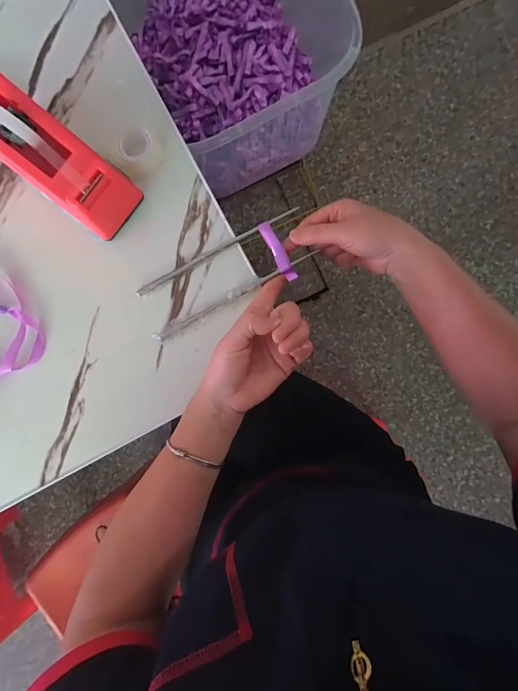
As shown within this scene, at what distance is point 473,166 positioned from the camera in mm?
1095

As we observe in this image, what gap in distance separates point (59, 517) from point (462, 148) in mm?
1719

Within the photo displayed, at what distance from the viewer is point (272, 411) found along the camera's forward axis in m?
0.54

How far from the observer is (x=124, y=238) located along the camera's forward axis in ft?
1.16

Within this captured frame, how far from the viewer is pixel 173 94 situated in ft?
2.08

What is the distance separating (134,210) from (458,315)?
32.8 cm

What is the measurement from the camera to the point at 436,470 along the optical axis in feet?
3.50

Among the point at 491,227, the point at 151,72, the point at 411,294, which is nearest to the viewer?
the point at 411,294

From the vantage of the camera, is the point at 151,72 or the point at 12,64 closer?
the point at 12,64

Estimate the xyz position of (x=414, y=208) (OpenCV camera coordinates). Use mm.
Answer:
(490, -432, 1092)

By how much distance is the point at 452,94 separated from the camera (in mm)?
1114

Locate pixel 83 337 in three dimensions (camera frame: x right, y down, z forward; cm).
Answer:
(-18.0, -0.9, 35.5)

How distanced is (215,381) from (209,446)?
61mm

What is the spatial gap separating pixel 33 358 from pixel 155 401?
0.434 ft

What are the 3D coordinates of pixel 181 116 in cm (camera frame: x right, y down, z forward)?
(-14.2, -42.0, 63.4)

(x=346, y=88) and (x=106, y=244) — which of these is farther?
(x=346, y=88)

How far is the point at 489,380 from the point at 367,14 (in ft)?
5.30

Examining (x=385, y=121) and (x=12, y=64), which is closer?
(x=12, y=64)

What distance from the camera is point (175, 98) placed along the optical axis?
636 mm

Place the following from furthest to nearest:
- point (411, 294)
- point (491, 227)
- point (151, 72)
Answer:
point (491, 227)
point (151, 72)
point (411, 294)

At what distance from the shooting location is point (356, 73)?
1.12m

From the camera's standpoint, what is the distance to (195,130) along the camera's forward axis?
632 mm

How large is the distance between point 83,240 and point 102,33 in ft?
0.72
